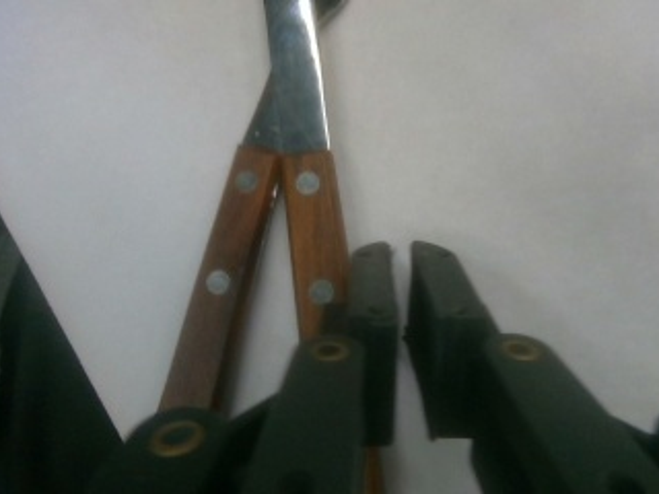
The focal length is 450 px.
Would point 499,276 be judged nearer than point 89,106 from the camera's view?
Yes

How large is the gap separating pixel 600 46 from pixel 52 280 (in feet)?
0.552

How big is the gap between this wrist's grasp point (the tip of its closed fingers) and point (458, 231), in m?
0.021

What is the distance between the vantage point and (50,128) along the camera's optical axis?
142mm

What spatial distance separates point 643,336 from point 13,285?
229mm

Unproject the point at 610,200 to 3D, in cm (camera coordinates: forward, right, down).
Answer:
(11.2, 7.3, -1.2)

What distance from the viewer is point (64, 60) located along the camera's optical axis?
0.146m

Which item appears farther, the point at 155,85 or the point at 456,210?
the point at 155,85

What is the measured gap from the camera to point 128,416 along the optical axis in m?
0.121

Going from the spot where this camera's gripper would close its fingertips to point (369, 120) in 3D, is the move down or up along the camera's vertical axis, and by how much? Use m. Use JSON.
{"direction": "up", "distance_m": 0.042}

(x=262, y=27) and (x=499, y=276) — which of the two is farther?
(x=262, y=27)

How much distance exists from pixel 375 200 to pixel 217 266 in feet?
0.147

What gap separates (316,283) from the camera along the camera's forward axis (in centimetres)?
9.6

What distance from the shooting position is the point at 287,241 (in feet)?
0.405

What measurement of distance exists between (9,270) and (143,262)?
0.110 metres

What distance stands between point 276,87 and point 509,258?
0.078 meters

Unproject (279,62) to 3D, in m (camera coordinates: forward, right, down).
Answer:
(0.127, -0.014, -0.052)

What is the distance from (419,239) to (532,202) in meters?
0.031

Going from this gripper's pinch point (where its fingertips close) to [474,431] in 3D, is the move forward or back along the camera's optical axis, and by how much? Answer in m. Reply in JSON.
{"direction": "back", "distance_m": 0.040}

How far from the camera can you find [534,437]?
0.165ft

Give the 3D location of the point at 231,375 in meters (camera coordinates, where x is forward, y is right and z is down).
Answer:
(0.115, -0.025, 0.033)

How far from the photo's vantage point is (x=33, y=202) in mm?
137

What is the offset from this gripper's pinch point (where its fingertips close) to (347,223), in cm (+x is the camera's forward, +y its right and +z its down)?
(1.0, -1.2, -1.3)

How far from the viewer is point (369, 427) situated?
7.5 centimetres

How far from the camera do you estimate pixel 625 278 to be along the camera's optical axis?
0.353ft
